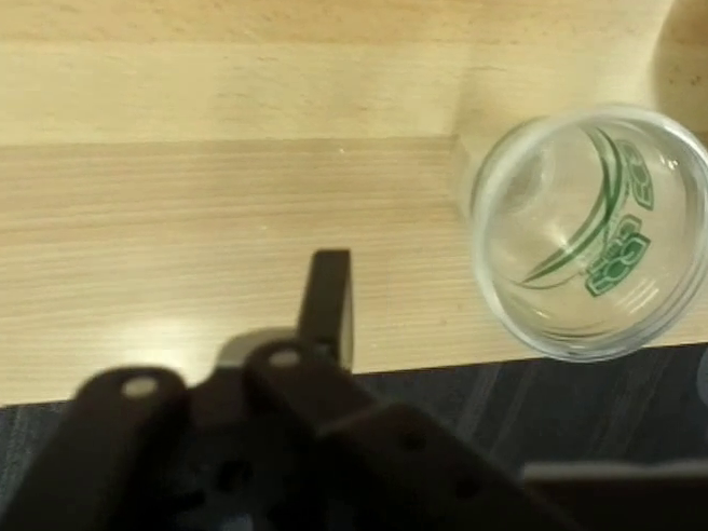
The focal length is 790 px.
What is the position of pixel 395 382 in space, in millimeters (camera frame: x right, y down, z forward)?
(69, 190, 1282)

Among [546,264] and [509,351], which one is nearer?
[546,264]

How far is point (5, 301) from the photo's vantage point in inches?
14.83

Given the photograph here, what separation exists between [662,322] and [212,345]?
0.214 m

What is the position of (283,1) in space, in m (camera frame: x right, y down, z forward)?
(-0.030, -0.115, 0.348)

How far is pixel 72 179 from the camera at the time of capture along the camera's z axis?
0.362 metres

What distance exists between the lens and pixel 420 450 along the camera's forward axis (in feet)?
0.293

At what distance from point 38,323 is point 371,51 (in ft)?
0.651

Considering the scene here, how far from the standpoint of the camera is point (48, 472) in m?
0.096

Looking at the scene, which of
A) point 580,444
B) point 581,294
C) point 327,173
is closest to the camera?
point 581,294

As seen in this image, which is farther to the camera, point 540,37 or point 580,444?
point 580,444

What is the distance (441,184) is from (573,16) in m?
0.100

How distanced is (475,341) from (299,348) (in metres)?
0.297

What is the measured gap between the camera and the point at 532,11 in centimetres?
36.0

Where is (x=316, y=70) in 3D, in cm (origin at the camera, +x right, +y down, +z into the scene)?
(-1.6, -8.8, 35.8)

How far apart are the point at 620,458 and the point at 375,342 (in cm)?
112.5

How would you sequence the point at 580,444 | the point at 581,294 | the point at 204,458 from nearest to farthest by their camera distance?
the point at 204,458
the point at 581,294
the point at 580,444

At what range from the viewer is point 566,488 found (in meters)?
0.090

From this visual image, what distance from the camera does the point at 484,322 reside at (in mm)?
408

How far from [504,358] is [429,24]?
175 millimetres

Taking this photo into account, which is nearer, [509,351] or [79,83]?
[79,83]

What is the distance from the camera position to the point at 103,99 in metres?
0.353

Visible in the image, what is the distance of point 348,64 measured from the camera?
14.12 inches
